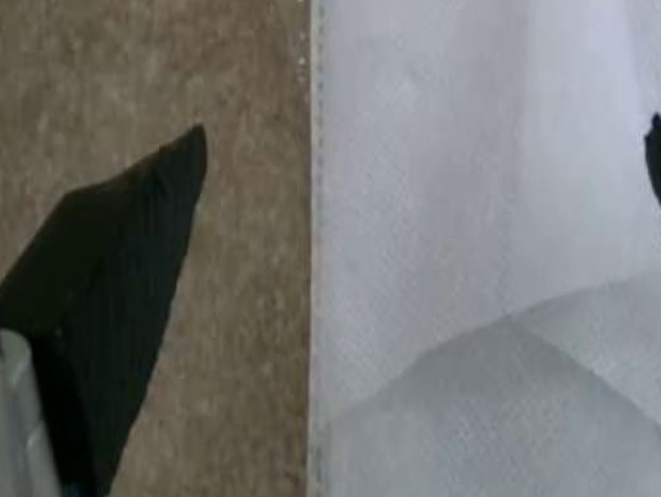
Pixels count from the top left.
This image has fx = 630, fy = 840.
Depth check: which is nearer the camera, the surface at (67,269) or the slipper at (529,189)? the surface at (67,269)
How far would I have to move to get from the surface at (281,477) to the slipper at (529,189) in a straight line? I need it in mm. 84 millimetres
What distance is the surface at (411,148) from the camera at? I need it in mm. 161 millimetres
